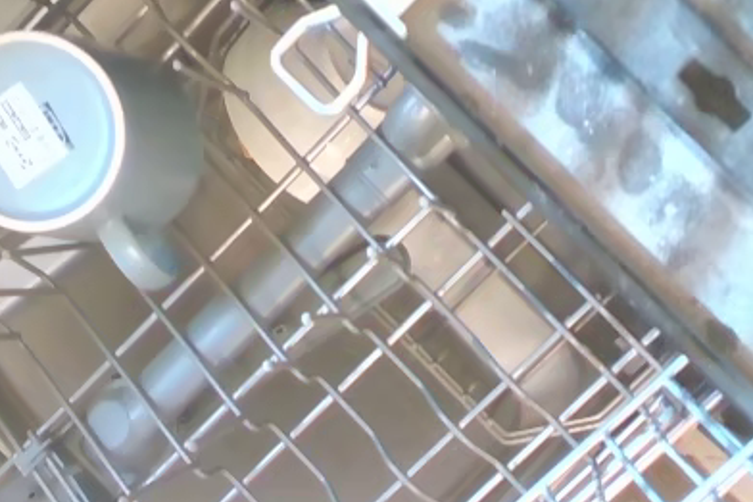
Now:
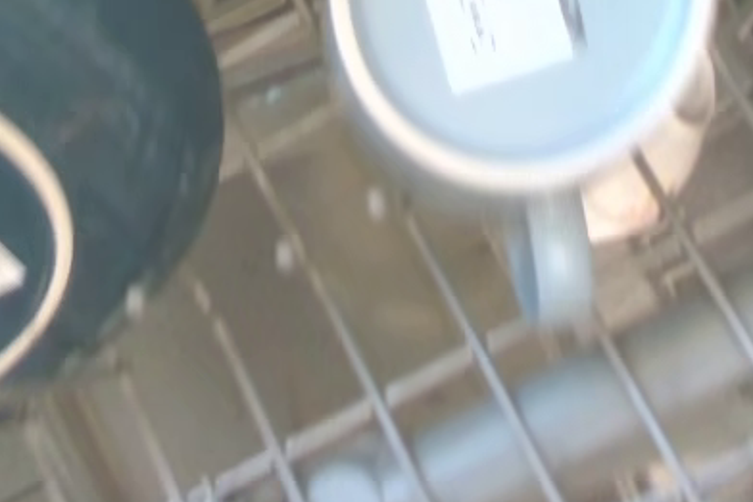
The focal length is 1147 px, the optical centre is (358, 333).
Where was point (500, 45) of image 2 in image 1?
[34, 161]
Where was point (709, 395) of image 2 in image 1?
[291, 300]
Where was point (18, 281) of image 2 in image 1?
out of view
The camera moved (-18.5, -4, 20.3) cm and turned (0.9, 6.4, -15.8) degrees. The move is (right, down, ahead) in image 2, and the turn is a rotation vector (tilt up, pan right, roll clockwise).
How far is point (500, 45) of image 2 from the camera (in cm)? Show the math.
Match in image 1: (34, 161)
Lens distortion: small
With the camera's turn undone = (34, 161) rotated by (-0.9, -6.4, 15.8) degrees = (-47, 71)
Parallax in x = -47 − 500 = -547 px
Pixels from centre = -47 − 358 = -405 px
Depth = (focal length × move right − pixels from centre × move ahead) / parallax = (1147 × (-18.5) − (-405) × 20.3) / (-547) = (-21219.5 − (-8221.5)) / (-547) = -12998 / (-547) = 23.8 cm
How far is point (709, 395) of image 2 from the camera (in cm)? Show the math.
Match in image 1: (291, 300)
Lens distortion: small
With the camera's turn undone = (291, 300) rotated by (-0.9, -6.4, 15.8) degrees = (172, 283)
Parallax in x = 172 − 709 = -537 px
Pixels from centre = 172 − 358 = -186 px
Depth = (focal length × move right − pixels from centre × move ahead) / parallax = (1147 × (-18.5) − (-186) × 20.3) / (-537) = (-21219.5 − (-3775.8)) / (-537) = -17443.7 / (-537) = 32.5 cm
